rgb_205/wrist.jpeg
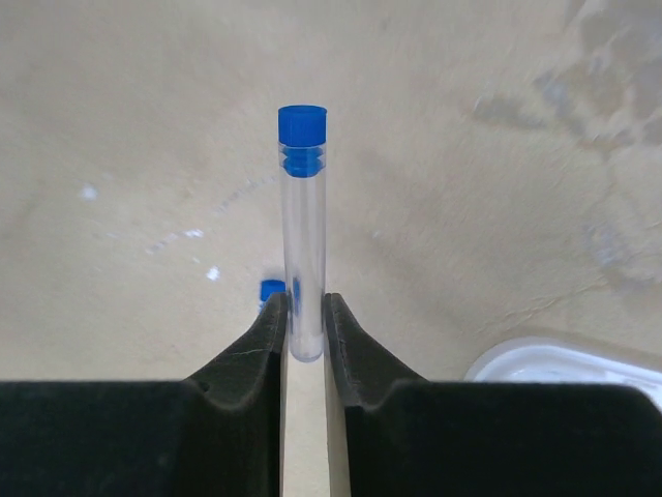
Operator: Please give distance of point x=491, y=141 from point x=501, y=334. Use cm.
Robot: 9.2 centimeters
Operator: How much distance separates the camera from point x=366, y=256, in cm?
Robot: 21.5 centimeters
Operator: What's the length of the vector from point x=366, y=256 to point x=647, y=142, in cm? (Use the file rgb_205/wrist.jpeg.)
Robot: 13.1 centimeters
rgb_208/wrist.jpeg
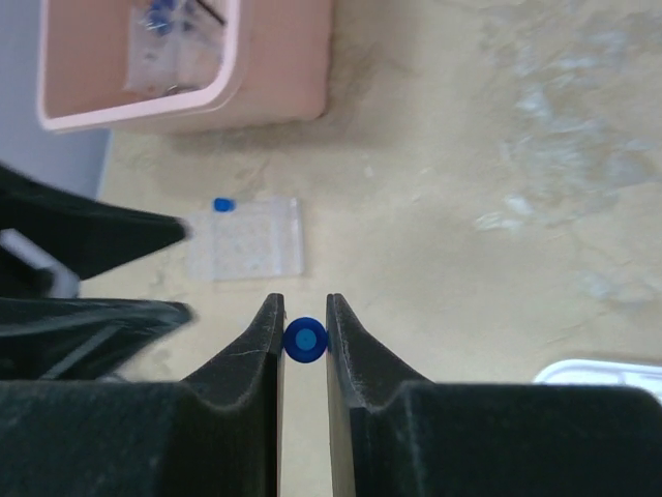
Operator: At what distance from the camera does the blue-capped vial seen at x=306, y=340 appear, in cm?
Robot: 12.7 centimeters
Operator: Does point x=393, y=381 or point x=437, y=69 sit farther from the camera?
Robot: point x=437, y=69
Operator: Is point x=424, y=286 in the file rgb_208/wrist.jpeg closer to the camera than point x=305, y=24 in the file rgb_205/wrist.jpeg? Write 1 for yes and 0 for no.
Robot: 0
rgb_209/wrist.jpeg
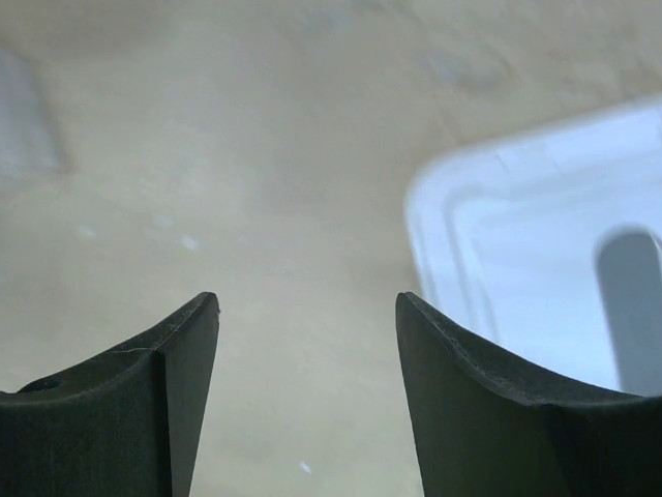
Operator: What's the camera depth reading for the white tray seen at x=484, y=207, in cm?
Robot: 25.5 centimeters
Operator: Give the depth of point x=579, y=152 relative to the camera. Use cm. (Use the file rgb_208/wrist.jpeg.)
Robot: 31.2 centimeters
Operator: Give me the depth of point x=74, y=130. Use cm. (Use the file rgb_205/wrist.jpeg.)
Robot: 20.5 centimeters
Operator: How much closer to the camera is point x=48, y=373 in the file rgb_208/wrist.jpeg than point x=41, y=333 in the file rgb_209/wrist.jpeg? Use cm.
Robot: 10.1 centimeters
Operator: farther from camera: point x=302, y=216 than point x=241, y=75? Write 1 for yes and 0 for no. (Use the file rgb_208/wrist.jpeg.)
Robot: 1
